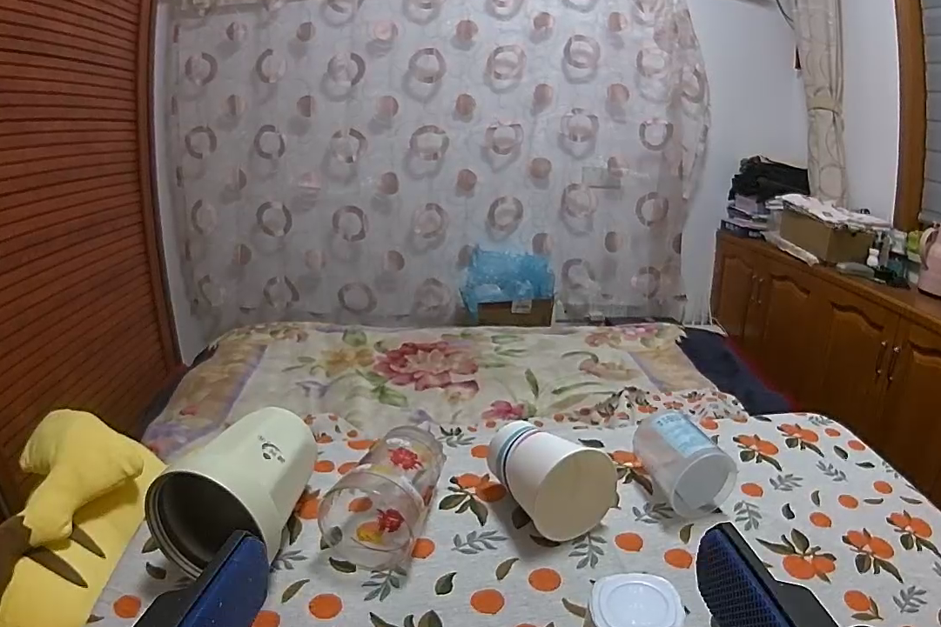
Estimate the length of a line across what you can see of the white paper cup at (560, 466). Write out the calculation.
Physical size ~ 6.0 cm
Edges: (516, 501), (587, 447)
Apparent size = sqrt((587 - 516)**2 + (501 - 447)**2) = 89 px
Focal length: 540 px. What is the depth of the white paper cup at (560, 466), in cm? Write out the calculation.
Distance = focal length * physical size / apparent size = 540 * 6.0 / 89 = 36.4 cm
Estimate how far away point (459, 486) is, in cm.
42.8
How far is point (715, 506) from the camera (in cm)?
39.4
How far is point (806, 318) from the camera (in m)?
1.676
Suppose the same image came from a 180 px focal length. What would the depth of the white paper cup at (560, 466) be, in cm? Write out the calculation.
Distance = focal length * physical size / apparent size = 180 * 6.0 / 89 = 12.1 cm
